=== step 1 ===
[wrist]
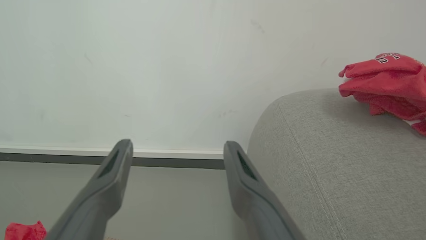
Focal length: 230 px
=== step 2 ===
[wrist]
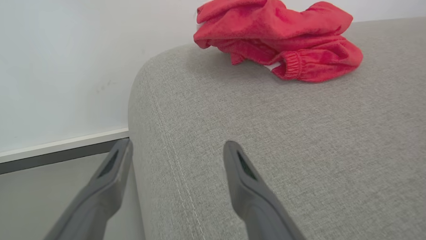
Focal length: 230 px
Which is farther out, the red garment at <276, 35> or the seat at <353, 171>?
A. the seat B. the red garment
B
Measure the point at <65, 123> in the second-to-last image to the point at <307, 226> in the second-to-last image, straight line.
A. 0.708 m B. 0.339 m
A
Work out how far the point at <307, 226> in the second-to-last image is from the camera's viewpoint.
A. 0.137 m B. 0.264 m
B
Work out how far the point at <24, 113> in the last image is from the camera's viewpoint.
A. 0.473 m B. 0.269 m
A
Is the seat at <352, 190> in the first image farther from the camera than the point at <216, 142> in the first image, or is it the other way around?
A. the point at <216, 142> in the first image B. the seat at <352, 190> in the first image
A
